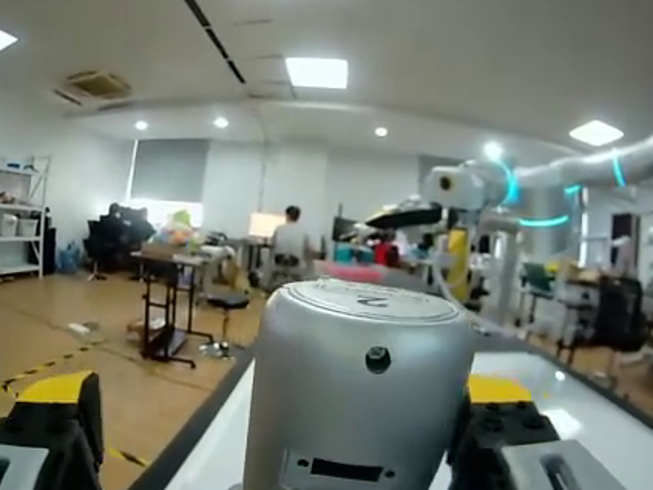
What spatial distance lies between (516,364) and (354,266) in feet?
4.21

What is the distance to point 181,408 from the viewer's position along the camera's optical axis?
4.890ft

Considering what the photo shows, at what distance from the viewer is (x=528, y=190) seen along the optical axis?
1.690 feet

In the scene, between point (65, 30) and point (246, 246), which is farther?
point (246, 246)

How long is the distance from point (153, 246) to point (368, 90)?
2805 mm

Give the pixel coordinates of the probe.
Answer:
(355, 441)

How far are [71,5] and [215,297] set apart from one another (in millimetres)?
2748

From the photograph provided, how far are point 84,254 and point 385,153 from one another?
17.541 feet

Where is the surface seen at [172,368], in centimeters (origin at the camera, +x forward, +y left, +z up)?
(192.4, 101.7, -85.1)

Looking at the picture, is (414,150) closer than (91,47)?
No

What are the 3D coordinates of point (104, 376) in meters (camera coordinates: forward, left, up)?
(1.539, 1.319, -0.825)

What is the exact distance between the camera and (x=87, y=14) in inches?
64.18

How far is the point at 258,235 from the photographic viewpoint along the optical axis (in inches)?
190.35

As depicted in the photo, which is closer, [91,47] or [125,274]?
[91,47]

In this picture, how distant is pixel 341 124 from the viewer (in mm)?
4290

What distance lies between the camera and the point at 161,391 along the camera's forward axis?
1.60m

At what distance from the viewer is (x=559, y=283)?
3.70m

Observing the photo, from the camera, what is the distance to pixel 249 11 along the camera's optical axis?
79.47 inches
